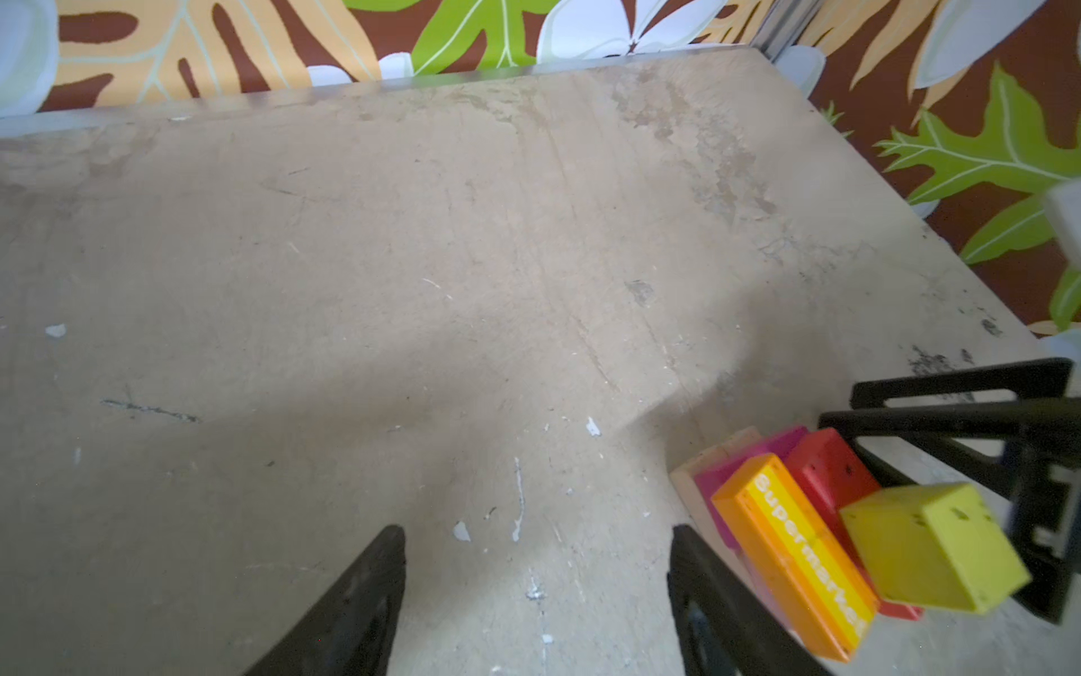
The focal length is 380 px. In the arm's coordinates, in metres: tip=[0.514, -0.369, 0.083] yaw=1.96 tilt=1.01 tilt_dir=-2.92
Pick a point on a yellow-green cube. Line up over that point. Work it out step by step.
Yellow-green cube: at (936, 544)
Where the gripper would land: (492, 558)
Offset right in the picture ~ 0.129 m
Offset up in the picture ~ 0.002 m
Picture right, in the arm's axes = (cos(yaw), sin(yaw)) = (cos(1.96), sin(1.96)) = (-0.379, 0.925)
Picture up, in the arm's axes = (-sin(yaw), cos(yaw)) = (-0.925, -0.379)
Move = offset right * picture right + offset up * picture up = 0.129 * (-0.379, 0.925) + 0.002 * (-0.925, -0.379) = (-0.051, 0.119) m
Target = tip + move = (0.514, -0.369) + (-0.051, 0.119) = (0.463, -0.250) m
Length of the move = sqrt((-0.051)**2 + 0.119**2) = 0.129 m
Already lined up (within 0.02 m)? 0.129 >= 0.02, so no
